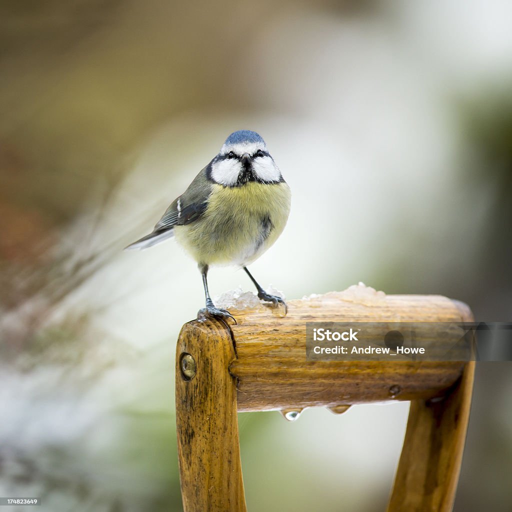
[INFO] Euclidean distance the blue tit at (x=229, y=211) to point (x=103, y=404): 7 inches
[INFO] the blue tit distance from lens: 14 inches
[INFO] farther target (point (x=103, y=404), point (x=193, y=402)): point (x=103, y=404)
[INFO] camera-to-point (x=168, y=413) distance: 19 inches
